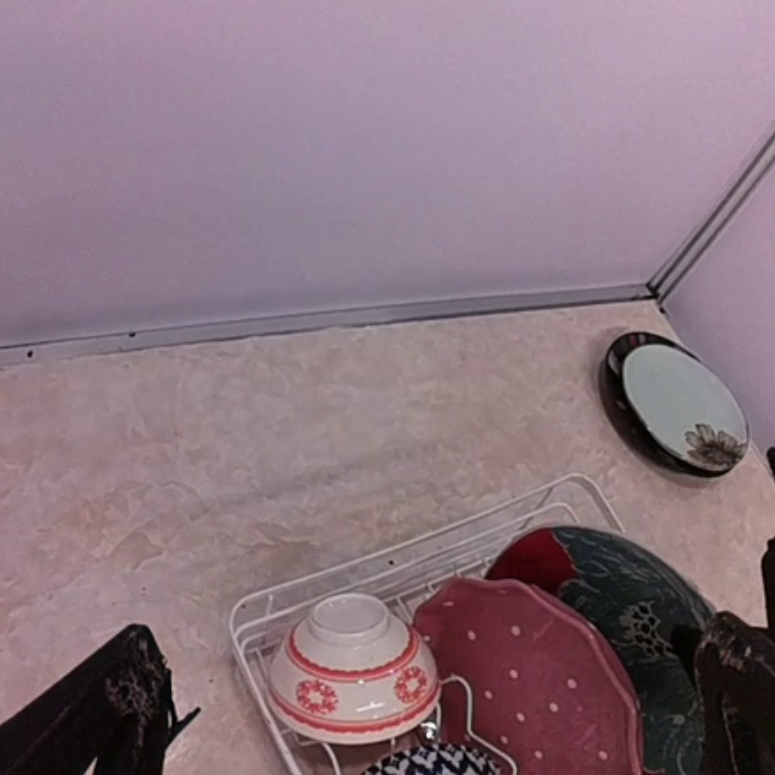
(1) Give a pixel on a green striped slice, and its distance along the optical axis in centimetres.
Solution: not in frame
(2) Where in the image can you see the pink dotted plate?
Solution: (535, 678)
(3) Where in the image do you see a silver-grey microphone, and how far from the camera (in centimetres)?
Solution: not visible
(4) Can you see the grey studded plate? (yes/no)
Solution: no
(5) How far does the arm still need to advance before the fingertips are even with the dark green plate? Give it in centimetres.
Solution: 17.0
